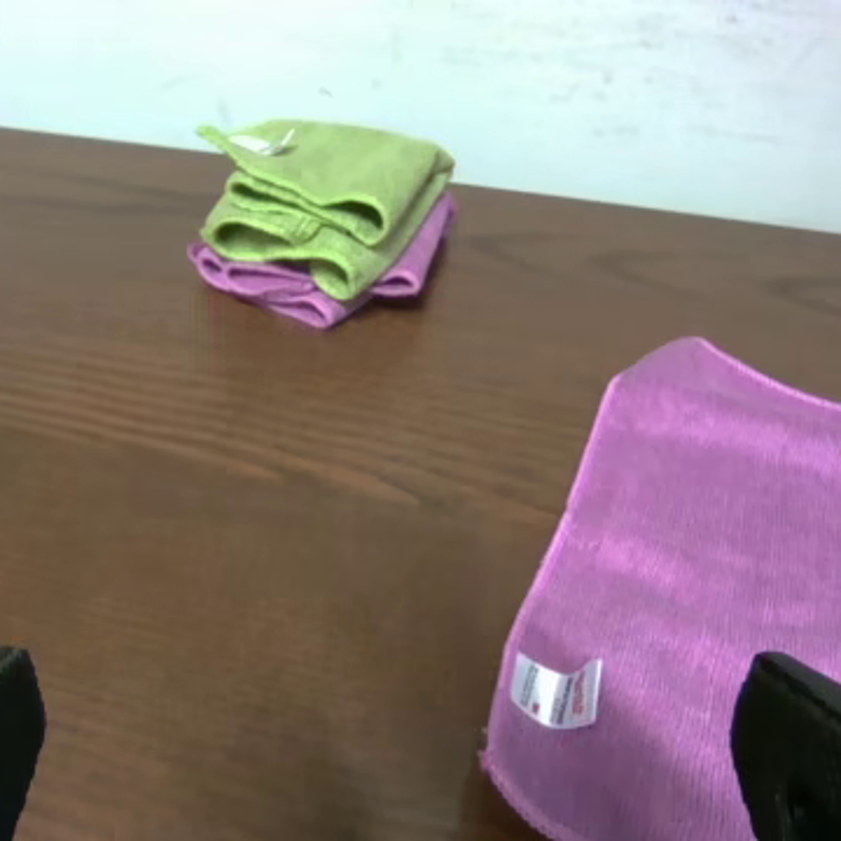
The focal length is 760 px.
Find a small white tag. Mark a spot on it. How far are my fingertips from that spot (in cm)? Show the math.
Where the fingertips would meet: pixel (373, 690), depth ~ 9.5 cm
Small white tag: pixel (554, 697), depth ~ 26.2 cm
Ahead = object depth - fingertip depth = 26.2 - 9.5 = 16.7 cm
Right of the fingertips ~ 6.1 cm
Down from the fingertips ~ 6.2 cm
Distance = sqrt(ahead**2 + right**2 + down**2) = sqrt(16.7**2 + 6.1**2 + 6.2**2) = 18.8 cm
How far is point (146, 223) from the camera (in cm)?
52.3
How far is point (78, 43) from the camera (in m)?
0.627
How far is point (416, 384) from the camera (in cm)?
39.7
